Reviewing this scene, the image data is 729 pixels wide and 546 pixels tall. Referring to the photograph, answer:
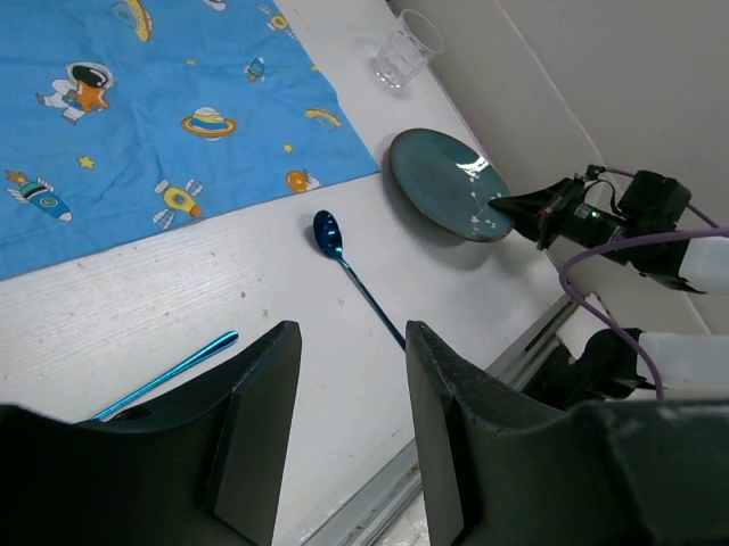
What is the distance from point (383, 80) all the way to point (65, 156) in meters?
0.50

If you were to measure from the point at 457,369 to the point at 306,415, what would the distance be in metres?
0.33

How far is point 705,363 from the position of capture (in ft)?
1.51

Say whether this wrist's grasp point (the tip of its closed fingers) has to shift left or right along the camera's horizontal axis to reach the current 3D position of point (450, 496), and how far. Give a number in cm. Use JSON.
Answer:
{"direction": "right", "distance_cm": 1.9}

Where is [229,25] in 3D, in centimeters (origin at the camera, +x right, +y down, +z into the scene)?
(-17.4, -32.1, 55.7)

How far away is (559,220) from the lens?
619 millimetres

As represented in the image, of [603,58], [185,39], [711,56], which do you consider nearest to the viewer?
[185,39]

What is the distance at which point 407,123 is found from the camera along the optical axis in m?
0.71

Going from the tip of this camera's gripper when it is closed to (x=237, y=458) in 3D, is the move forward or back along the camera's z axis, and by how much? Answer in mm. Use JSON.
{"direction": "back", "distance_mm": 70}

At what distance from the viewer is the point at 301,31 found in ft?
2.12

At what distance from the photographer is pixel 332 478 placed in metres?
0.39

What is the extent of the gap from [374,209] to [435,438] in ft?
1.65

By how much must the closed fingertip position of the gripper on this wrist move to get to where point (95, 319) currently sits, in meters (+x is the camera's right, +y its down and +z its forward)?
(-0.200, 0.014, 0.184)

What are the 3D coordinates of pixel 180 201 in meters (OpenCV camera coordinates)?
(-0.175, -0.073, 0.415)

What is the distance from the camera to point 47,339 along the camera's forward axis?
0.31m

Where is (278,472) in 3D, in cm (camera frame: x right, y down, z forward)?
(-2.3, 5.1, 11.6)

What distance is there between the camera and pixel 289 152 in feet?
1.73

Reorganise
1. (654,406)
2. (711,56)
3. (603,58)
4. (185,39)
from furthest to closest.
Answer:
(603,58) → (711,56) → (185,39) → (654,406)

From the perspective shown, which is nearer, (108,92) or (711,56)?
(108,92)

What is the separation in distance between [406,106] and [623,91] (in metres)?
0.34

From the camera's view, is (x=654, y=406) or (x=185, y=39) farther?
(x=185, y=39)

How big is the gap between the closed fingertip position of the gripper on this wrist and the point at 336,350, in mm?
307

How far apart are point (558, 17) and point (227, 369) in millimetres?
842

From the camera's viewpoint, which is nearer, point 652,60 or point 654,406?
point 654,406

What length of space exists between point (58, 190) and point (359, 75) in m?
0.47

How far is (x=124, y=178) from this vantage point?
15.41 inches

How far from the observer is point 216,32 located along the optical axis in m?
0.54
